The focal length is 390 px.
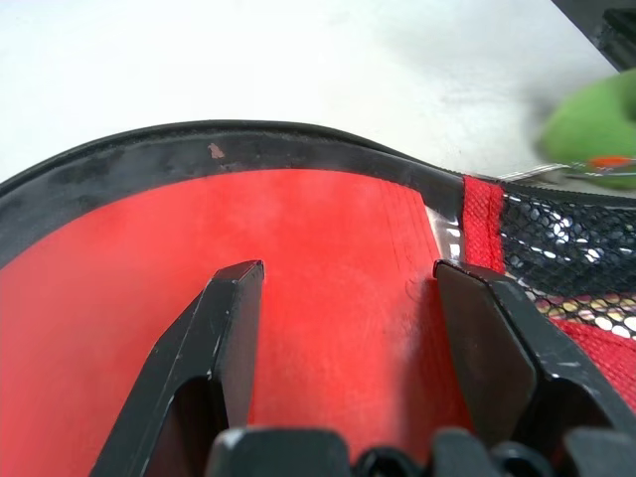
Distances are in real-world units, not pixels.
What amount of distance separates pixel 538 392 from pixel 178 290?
0.09 meters

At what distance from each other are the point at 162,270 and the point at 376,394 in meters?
0.07

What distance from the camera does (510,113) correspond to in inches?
7.08

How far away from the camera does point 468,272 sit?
0.09 meters

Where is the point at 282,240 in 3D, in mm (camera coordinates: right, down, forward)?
(-11, 0, 118)

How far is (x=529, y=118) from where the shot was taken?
17.7cm

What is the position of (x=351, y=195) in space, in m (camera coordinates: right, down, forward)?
(0.010, -0.015, 0.127)

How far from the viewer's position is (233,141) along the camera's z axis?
13.6cm

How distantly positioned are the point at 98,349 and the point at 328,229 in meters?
0.07

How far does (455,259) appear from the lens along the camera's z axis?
0.380ft

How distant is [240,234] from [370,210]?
0.134ft

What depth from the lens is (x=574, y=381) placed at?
0.06 metres

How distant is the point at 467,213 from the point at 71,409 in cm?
11.9

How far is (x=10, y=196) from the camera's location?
0.391ft

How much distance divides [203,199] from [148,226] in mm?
19

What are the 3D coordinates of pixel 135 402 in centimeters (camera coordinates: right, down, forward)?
(-2.8, 2.4, 5.9)

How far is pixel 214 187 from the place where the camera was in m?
0.13

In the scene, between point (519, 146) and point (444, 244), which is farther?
point (519, 146)

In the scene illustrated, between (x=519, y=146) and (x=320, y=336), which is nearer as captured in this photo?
(x=320, y=336)

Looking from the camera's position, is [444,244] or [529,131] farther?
[529,131]

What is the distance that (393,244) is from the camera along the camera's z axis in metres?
0.12
